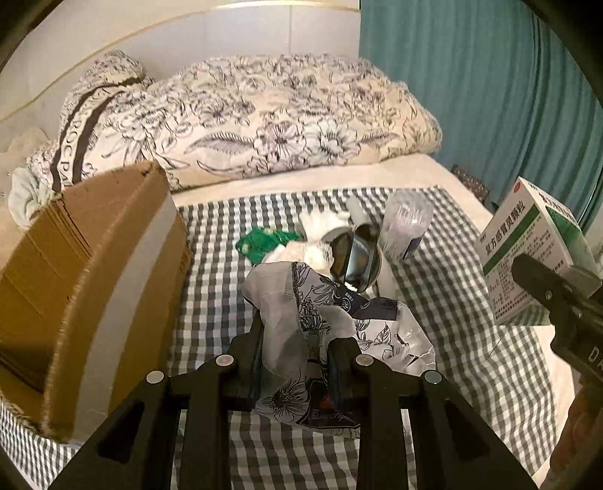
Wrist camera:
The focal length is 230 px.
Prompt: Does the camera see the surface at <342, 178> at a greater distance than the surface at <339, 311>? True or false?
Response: true

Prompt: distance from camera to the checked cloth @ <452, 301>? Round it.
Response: It's 0.25 meters away.

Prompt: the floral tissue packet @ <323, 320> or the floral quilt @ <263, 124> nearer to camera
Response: The nearer one is the floral tissue packet.

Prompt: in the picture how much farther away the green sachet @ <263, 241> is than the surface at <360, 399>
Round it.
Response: 0.23 meters.

